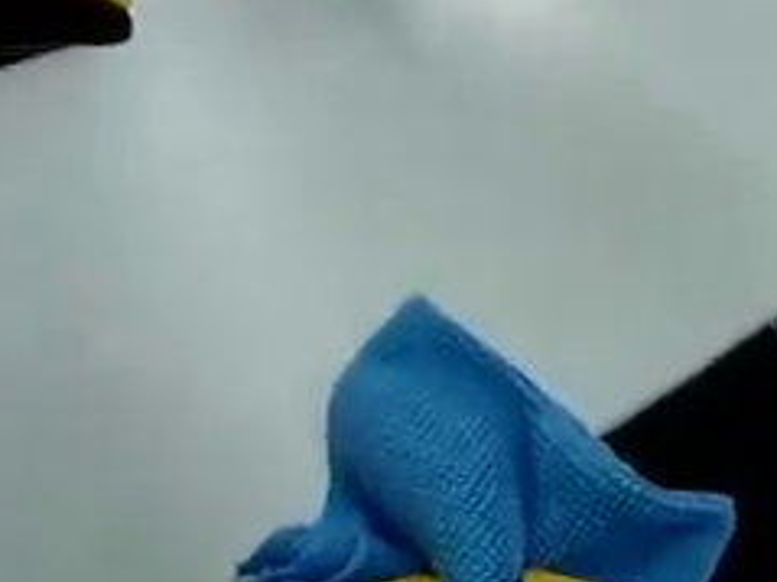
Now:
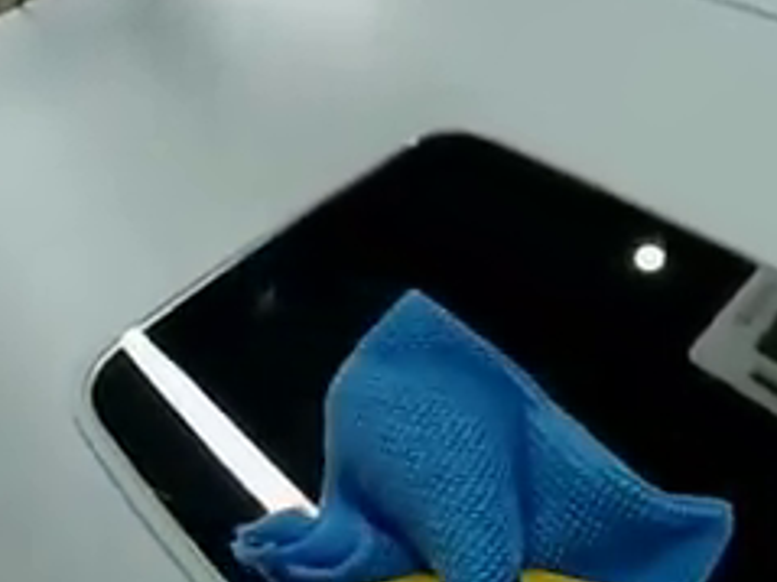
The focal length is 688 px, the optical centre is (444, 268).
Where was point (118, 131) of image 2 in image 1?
[392, 162]
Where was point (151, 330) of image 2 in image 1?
hidden
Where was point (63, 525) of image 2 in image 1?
out of view
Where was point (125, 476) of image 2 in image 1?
out of view
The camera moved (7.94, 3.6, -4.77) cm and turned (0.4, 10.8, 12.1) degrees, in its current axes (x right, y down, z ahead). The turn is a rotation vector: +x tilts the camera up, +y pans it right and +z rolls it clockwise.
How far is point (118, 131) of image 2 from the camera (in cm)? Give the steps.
Same point in image 1: (392, 162)
Lens distortion: too large to triangulate
Depth by eye ≈ 29.2 cm
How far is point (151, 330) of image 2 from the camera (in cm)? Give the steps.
Same point in image 1: hidden, so can't triangulate
Depth by eye ≈ 19.0 cm
